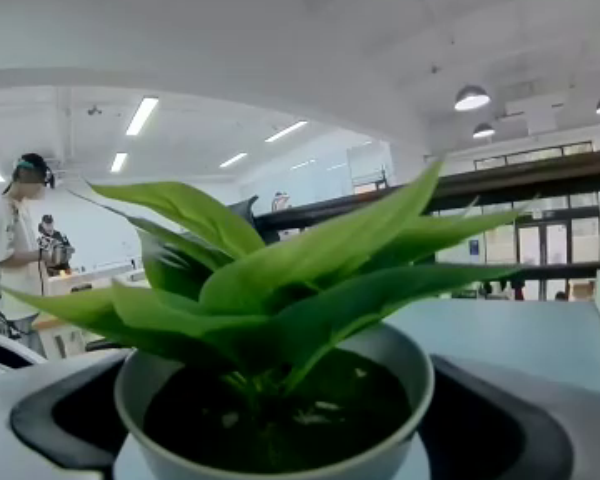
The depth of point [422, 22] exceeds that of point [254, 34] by 0.81 m.
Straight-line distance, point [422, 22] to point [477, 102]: 1.51 m.
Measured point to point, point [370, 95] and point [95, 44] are 4.24 m apart.
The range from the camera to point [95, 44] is 1.11 m.
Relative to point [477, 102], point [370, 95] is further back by 1.02 m.
